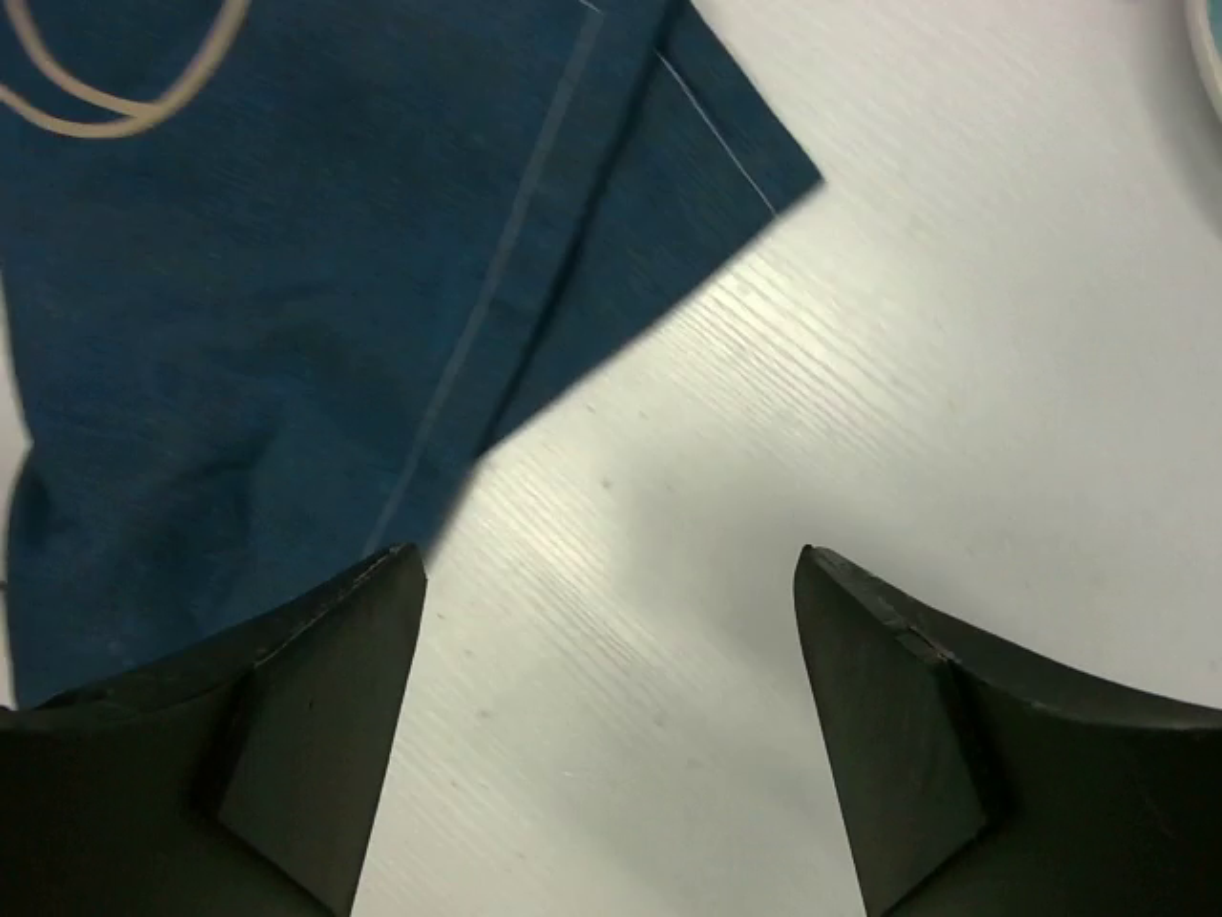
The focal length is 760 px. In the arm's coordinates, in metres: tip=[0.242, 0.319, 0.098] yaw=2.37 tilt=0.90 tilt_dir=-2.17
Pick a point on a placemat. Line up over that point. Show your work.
Placemat: at (285, 287)
Spot straight below the gripper: (671, 528)
Error right in the image ≈ -0.136 m
Error up in the image ≈ 0.084 m
Image right, in the arm's axes = (cos(yaw), sin(yaw)) = (cos(2.37), sin(2.37)) = (-0.717, 0.697)
Image up, in the arm's axes = (-sin(yaw), cos(yaw)) = (-0.697, -0.717)
Move = error right × image right + error up × image up = -0.136 × (-0.717, 0.697) + 0.084 × (-0.697, -0.717) = (0.039, -0.155) m
New position = tip + move = (0.242, 0.319) + (0.039, -0.155) = (0.281, 0.164) m
Length of the move = √(0.039² + (-0.155)²) = 0.160 m
Lined up before moving (within 0.02 m)? 0.160 ≥ 0.02, so no
